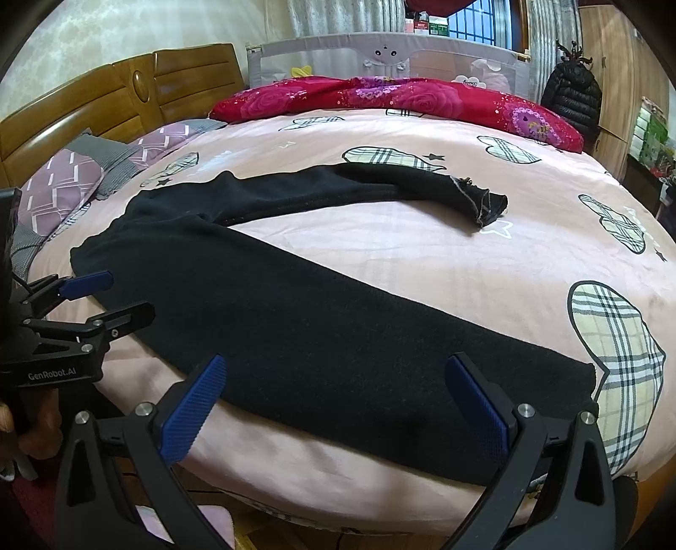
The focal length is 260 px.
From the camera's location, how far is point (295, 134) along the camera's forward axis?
24.64 inches

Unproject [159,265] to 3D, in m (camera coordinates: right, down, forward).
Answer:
(-0.200, -0.015, 0.249)

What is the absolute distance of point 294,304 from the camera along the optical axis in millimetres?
199

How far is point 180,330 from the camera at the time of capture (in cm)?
19.1

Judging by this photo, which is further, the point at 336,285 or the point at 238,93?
the point at 238,93

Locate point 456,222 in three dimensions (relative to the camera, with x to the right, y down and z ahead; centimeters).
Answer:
(14.0, -6.4, 27.1)

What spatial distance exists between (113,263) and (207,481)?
12.18 inches

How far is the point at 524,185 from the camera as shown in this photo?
357mm

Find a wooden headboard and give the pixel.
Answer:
[127, 97]

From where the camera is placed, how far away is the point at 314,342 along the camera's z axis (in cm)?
17.5

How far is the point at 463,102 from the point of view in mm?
683

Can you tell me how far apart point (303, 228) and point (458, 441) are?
0.804 feet

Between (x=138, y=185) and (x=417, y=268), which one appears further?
(x=138, y=185)

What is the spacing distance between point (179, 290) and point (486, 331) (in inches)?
10.60

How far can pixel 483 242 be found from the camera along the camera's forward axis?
9.59 inches

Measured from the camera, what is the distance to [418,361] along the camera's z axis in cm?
15.7

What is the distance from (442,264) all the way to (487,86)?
1807mm

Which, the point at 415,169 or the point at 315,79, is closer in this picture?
the point at 415,169
